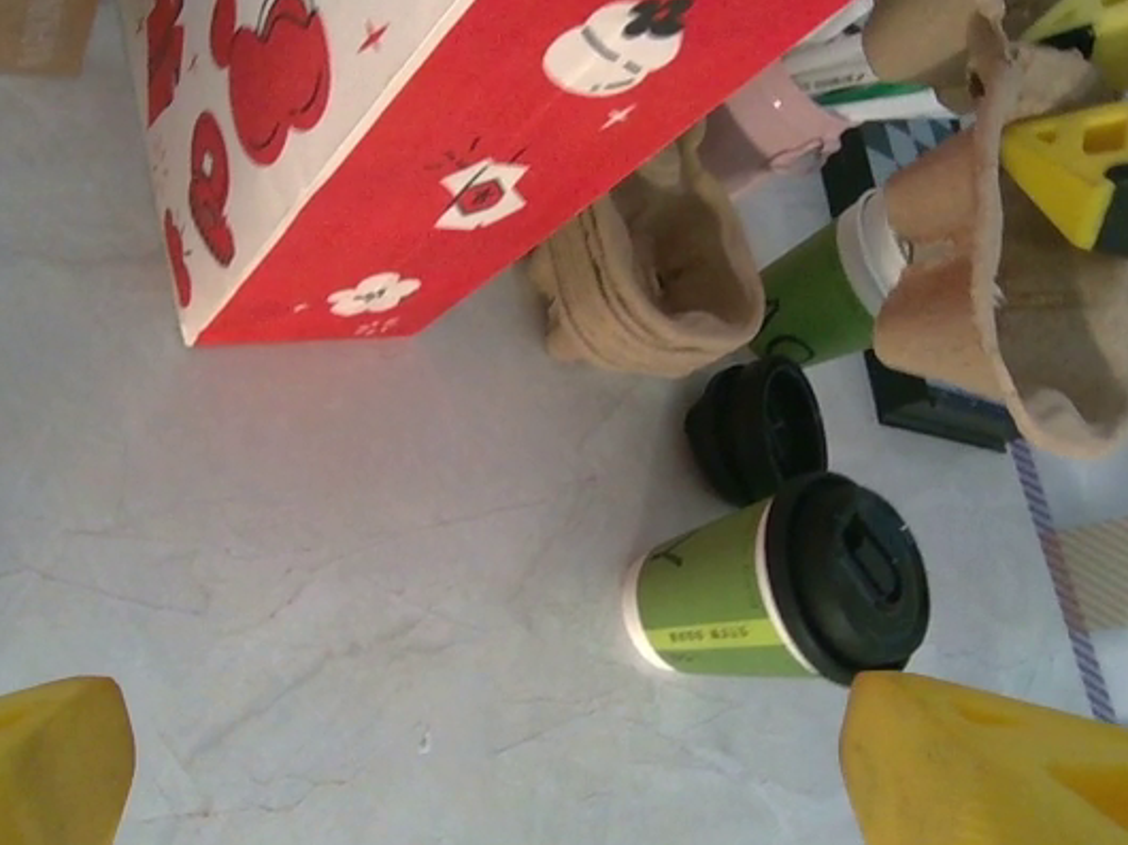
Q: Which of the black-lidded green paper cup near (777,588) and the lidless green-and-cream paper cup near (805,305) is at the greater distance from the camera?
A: the lidless green-and-cream paper cup
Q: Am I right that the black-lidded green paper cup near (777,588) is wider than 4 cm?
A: yes
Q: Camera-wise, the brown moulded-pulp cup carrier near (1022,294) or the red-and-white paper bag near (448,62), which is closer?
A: the red-and-white paper bag
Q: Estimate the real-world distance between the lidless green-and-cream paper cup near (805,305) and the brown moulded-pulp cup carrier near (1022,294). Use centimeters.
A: 20 cm
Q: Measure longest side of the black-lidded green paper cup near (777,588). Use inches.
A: 5 in
